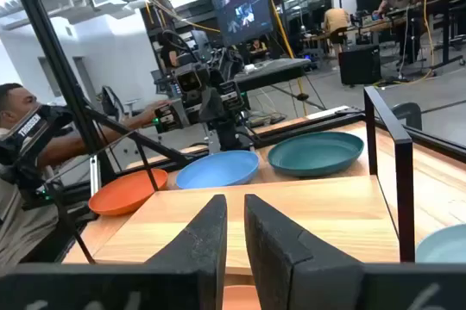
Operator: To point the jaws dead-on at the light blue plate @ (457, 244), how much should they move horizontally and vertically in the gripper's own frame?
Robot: Right by 26.8 cm, down by 15.0 cm.
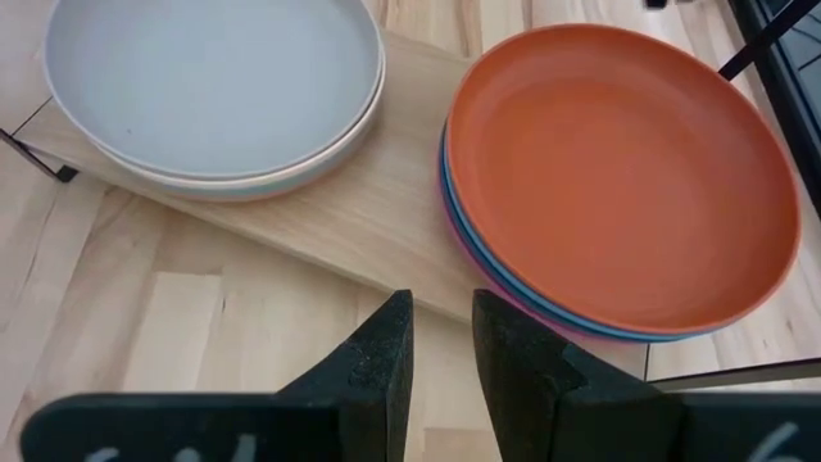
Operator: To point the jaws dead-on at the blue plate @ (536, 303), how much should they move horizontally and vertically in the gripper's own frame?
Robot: Right by 5.3 cm, down by 5.1 cm.
